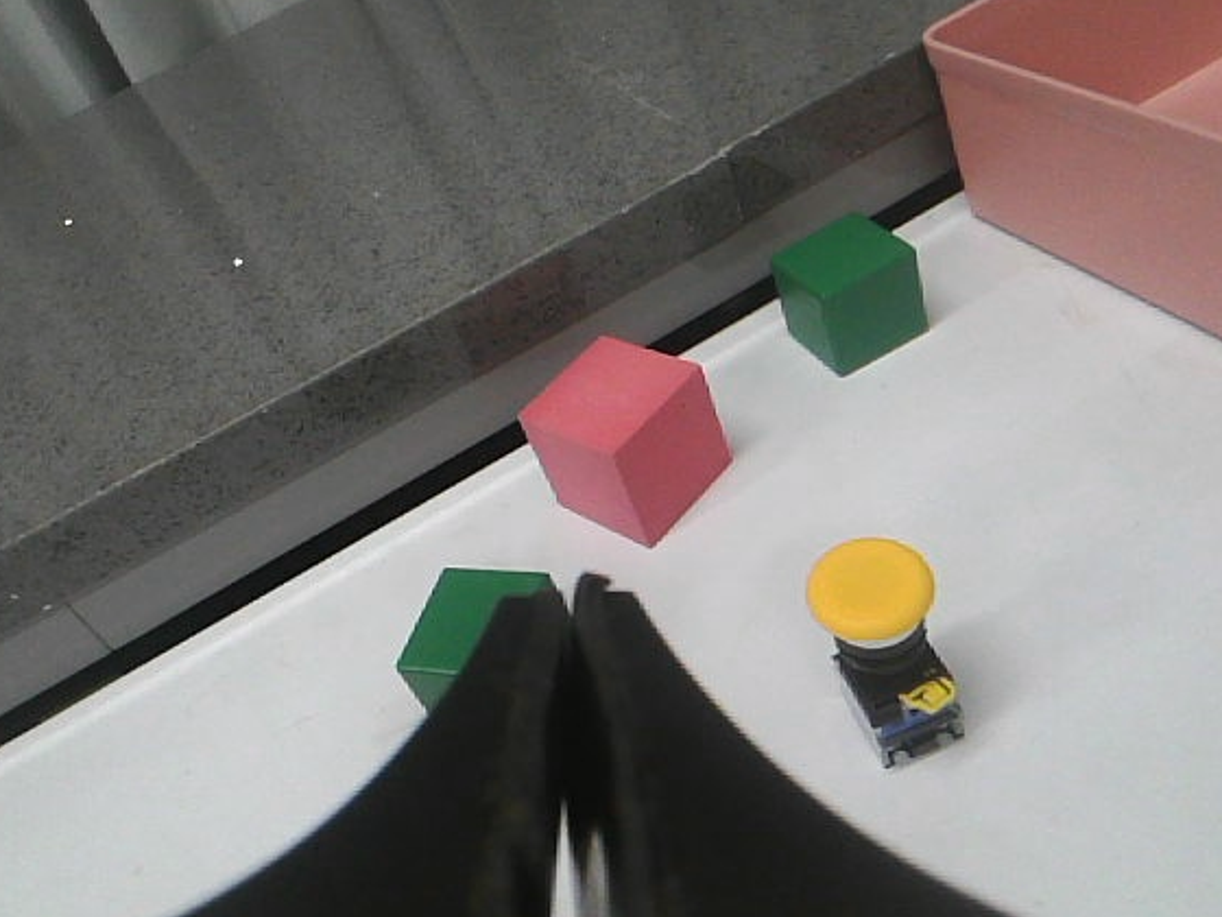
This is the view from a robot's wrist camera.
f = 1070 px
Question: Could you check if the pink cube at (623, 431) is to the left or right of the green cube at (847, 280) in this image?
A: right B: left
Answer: B

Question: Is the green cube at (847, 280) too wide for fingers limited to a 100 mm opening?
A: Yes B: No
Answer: B

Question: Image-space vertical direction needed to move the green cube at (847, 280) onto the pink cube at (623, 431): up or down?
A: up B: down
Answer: B

